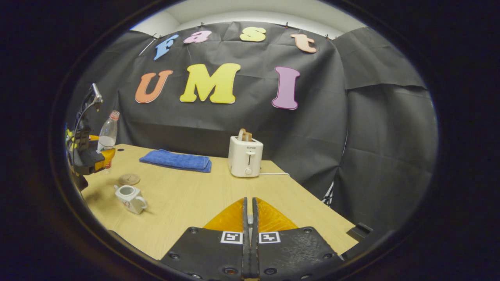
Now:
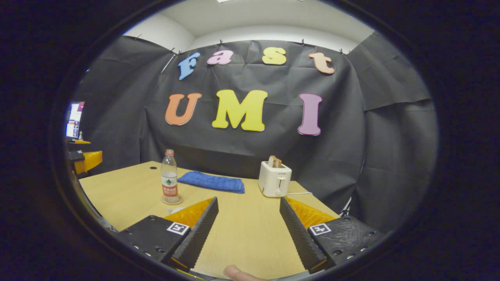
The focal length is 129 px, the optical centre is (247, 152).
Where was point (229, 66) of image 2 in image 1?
[204, 44]
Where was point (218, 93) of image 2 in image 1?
[188, 68]
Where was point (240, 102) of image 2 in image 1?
[210, 75]
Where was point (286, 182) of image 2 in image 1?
[257, 158]
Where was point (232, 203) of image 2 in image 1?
[193, 184]
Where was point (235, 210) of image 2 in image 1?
[194, 192]
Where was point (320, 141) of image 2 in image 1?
[297, 117]
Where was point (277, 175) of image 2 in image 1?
[246, 149]
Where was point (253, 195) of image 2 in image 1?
[219, 175]
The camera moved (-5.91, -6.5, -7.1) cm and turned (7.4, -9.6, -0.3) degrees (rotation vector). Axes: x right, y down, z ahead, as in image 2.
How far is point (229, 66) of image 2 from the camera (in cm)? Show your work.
In image 1: (204, 44)
Lens distortion: too large to triangulate
Depth by eye ≈ 78.8 cm
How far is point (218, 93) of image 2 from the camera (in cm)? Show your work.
In image 1: (188, 68)
Lens distortion: too large to triangulate
Depth by eye ≈ 81.6 cm
